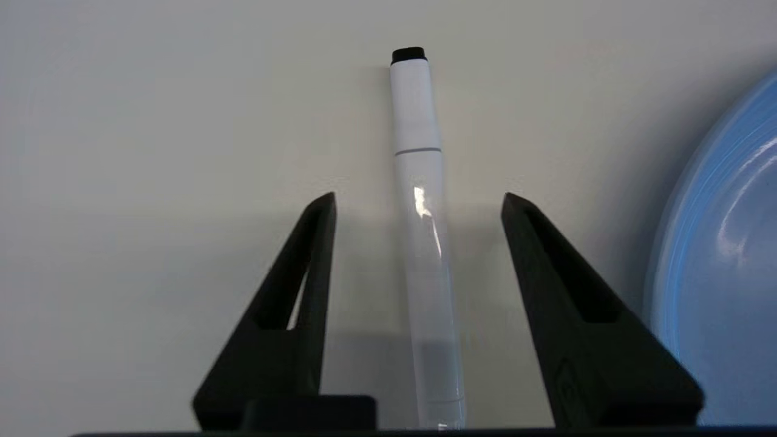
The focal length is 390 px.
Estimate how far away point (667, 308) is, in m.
0.125
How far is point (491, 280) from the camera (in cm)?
14.1
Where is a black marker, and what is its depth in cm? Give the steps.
Pixel: (425, 243)
Opposite edges: (405, 240), (447, 236)
Size in pixels = √((447 - 405)² + (240 - 236)²) = 42 px
Real size ≈ 1.4 cm
Depth = focal length × real size / size in pixels = 390 × 1.4 / 42 = 13.0 cm
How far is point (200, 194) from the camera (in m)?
0.148
